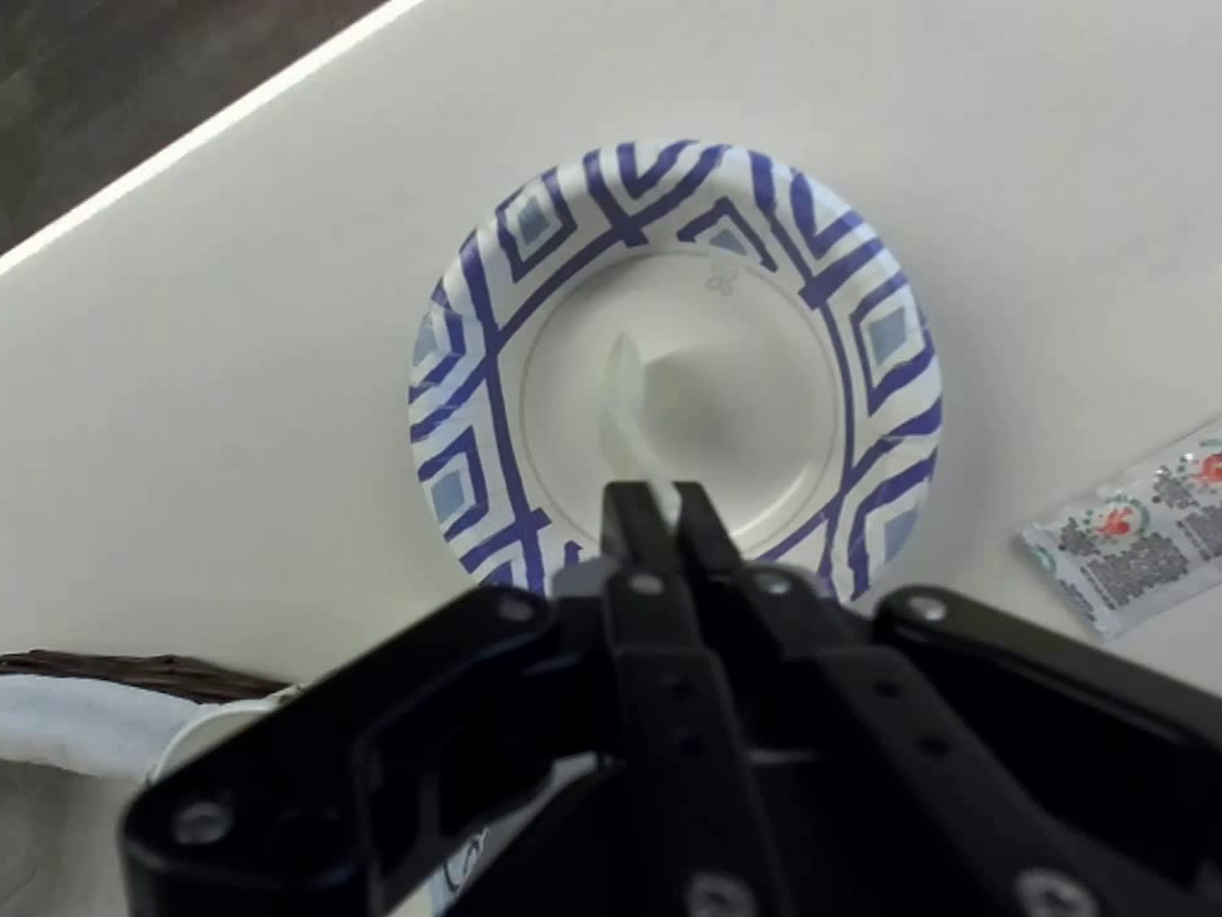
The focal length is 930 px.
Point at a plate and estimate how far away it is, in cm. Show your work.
Position in the image: (670, 252)
Edge pixels: (411, 361), (939, 374)
Span in the image = √((939 − 411)² + (374 − 361)²) = 528 px
True span ≈ 14.6 cm
Depth = focal length × true span ÷ span in the image = 930 × 14.6 ÷ 528 = 25.7 cm
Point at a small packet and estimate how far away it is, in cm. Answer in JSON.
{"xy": [1184, 517], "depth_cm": 24.0}
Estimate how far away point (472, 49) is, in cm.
30.5
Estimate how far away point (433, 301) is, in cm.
28.2
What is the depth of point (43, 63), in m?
1.53
